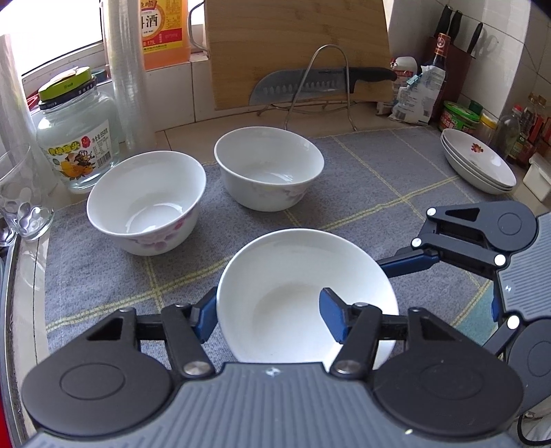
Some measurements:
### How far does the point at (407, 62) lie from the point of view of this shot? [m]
0.438

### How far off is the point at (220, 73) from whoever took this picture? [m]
0.281

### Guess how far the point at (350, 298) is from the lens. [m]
0.169

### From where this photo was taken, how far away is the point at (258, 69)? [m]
0.297

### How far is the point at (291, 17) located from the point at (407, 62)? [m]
0.336

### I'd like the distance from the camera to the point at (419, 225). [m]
0.270

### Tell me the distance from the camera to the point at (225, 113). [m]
0.409

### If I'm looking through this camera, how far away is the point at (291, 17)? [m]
0.280

